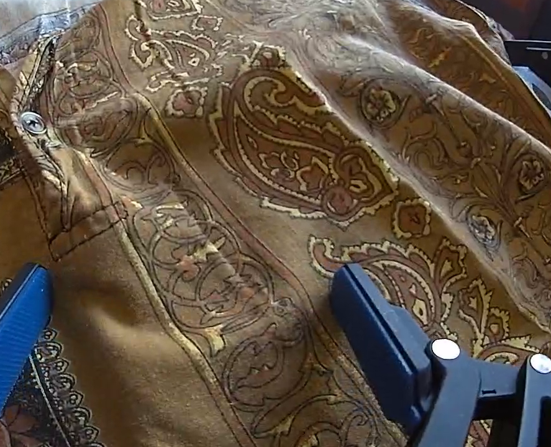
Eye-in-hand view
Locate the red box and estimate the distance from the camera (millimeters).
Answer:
not in frame
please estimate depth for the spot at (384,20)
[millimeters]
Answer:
roughly 194 millimetres
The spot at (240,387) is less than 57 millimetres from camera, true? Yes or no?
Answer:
no
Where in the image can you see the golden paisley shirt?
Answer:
(263,138)
